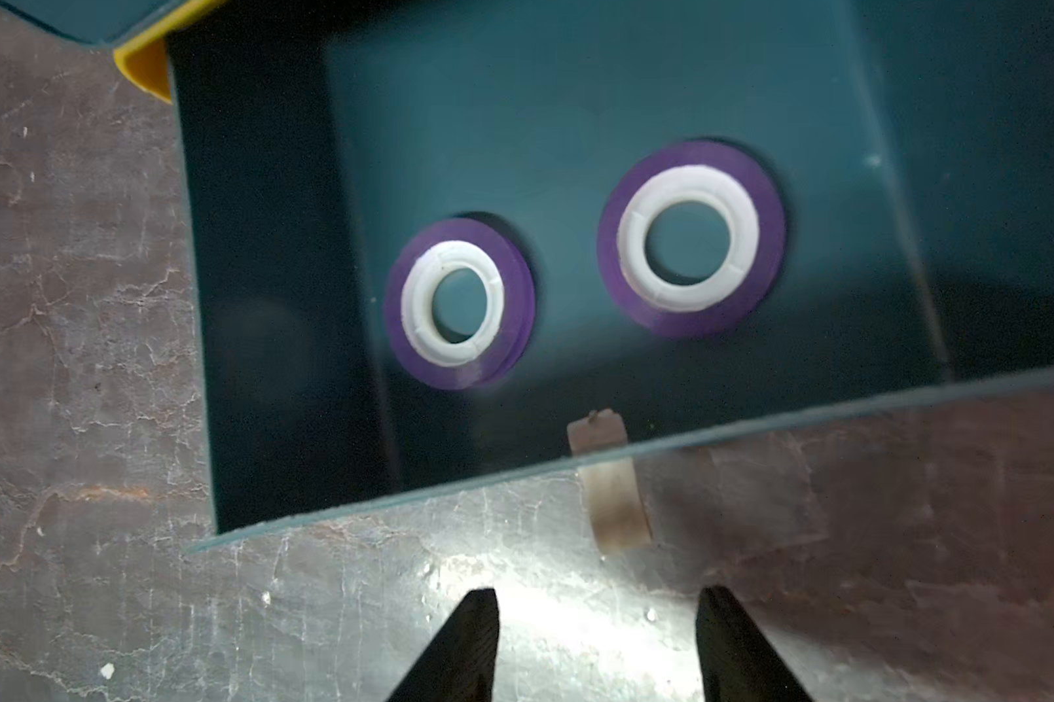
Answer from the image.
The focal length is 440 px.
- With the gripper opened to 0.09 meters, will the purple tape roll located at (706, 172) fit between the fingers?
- Yes
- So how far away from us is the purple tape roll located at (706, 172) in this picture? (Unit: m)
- Approximately 0.130 meters
